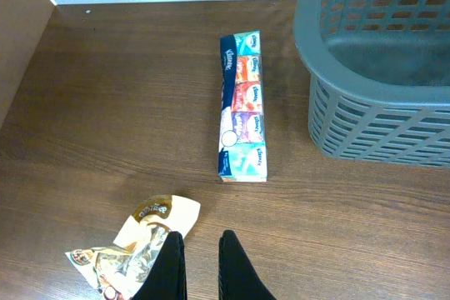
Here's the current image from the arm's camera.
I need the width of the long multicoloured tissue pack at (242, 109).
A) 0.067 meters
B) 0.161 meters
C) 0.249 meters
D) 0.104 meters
A
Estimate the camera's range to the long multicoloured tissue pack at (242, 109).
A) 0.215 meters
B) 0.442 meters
B
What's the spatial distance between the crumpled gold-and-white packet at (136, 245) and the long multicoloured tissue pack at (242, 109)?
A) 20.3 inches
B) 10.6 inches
B
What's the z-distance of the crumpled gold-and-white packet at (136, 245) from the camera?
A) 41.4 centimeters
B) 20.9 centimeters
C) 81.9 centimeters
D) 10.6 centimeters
A
